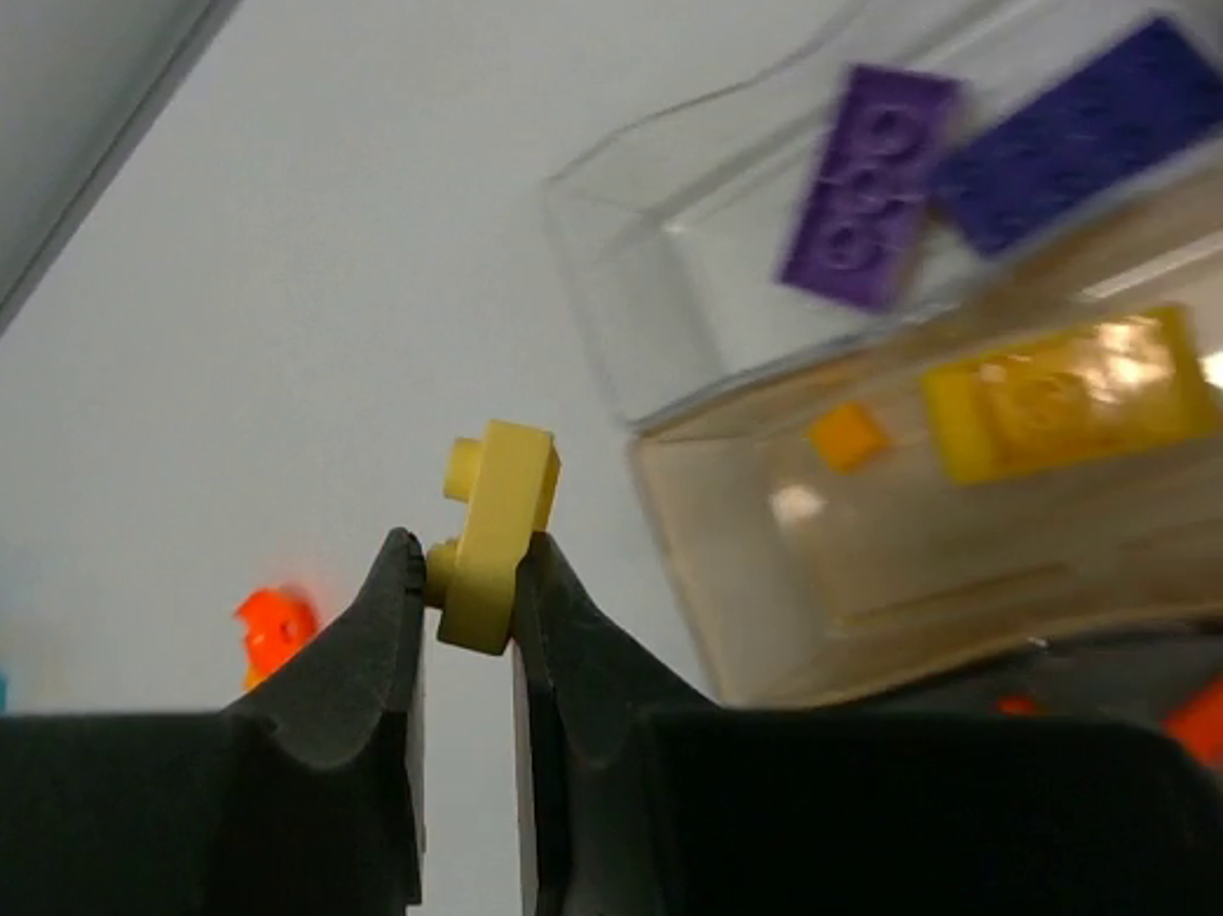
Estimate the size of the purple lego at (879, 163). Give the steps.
Actual size ≈ 6.1 cm
Endpoints: (835, 297), (909, 73)
Apparent size = sqrt((909 - 835)^2 + (297 - 73)^2) = 236 px
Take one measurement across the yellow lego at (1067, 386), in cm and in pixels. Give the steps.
Actual size ≈ 3.2 cm
Endpoints: (1054, 334), (1085, 459)
Apparent size = sqrt((1085 - 1054)^2 + (459 - 334)^2) = 129 px
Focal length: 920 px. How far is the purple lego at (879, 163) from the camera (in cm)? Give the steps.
Distance from the camera = focal length * actual size / apparent size = 920 * 6.1 / 236 = 23.8 cm
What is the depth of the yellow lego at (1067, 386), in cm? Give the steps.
Distance from the camera = focal length * actual size / apparent size = 920 * 3.2 / 129 = 22.8 cm
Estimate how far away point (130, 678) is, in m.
0.596
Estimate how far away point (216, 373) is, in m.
0.514
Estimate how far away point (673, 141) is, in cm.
31.7
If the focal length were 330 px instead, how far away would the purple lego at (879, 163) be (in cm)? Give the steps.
Distance from the camera = focal length * actual size / apparent size = 330 * 6.1 / 236 = 8.5 cm
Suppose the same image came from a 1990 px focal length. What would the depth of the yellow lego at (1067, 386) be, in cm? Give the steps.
Distance from the camera = focal length * actual size / apparent size = 1990 * 3.2 / 129 = 49.4 cm
